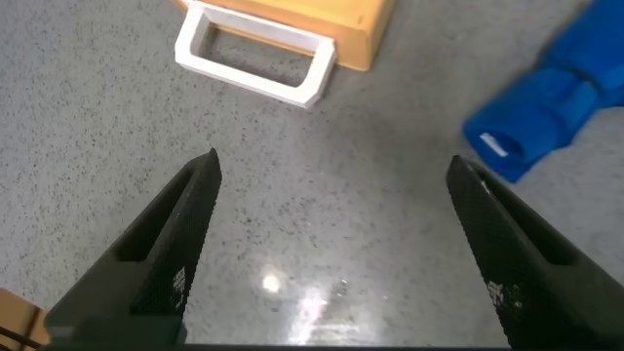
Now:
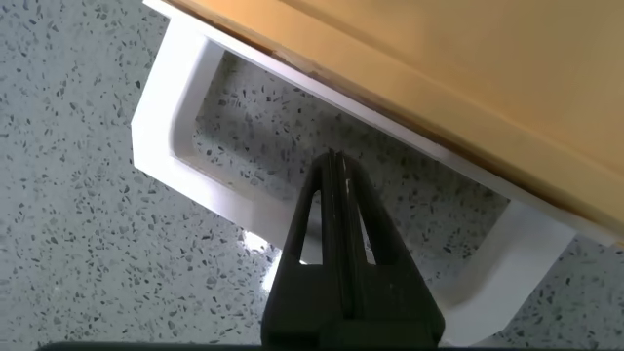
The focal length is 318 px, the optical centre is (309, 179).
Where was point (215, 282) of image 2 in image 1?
[211, 136]
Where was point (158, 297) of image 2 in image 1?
[182, 150]
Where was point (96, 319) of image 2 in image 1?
[150, 170]
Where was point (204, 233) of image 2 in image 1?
[204, 112]
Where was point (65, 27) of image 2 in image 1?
[143, 34]
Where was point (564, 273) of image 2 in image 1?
[368, 97]
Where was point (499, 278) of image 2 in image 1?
[311, 72]
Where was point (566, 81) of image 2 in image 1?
out of view
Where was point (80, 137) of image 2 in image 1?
[147, 80]
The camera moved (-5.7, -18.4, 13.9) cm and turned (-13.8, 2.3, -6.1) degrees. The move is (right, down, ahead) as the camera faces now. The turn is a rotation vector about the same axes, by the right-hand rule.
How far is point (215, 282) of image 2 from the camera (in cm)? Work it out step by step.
Match in image 1: (211, 136)
Lens distortion: small
Without the rotation = (211, 136) rotated by (13.8, -2.3, 6.1) degrees = (199, 41)
Parallax in y = 41 − 282 = -241 px
Pixels from centre = 41 − 179 = -138 px
Depth = (focal length × move down − pixels from centre × move ahead) / parallax = (318 × (-18.4) − (-138) × 13.9) / (-241) = (-5851.2 − (-1918.2)) / (-241) = -3933 / (-241) = 16.3 cm
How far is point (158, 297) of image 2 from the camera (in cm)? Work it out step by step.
Match in image 1: (182, 150)
Lens distortion: small
Without the rotation = (182, 150) rotated by (13.8, -2.3, 6.1) degrees = (167, 53)
Parallax in y = 53 − 297 = -244 px
Pixels from centre = 53 − 179 = -126 px
Depth = (focal length × move down − pixels from centre × move ahead) / parallax = (318 × (-18.4) − (-126) × 13.9) / (-244) = (-5851.2 − (-1751.4)) / (-244) = -4099.8 / (-244) = 16.8 cm
